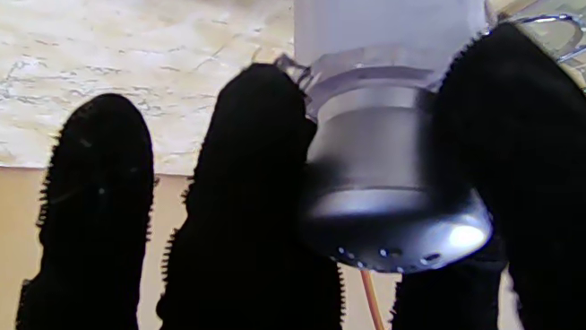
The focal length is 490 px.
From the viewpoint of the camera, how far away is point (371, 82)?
102 millimetres

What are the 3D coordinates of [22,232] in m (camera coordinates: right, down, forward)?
(-0.156, 0.039, 0.282)

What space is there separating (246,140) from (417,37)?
1.66 inches

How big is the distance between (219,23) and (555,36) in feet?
0.425

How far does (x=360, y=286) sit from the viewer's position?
43.4cm

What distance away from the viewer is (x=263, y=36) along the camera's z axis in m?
0.197

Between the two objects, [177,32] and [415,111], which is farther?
[177,32]

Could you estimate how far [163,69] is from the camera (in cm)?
21.1

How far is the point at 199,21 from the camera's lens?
18.1 cm

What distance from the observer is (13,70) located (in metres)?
0.193

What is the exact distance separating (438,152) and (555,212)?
31 mm

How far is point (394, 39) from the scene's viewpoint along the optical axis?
0.339ft

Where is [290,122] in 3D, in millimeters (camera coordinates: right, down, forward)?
(-1, -9, 102)

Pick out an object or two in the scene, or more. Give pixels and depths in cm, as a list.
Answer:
- salt shaker [387,109]: 9.8 cm

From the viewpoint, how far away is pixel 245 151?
3.88 inches

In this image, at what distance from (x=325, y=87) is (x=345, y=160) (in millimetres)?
20

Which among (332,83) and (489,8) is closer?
(332,83)

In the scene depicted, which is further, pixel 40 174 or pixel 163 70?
pixel 40 174
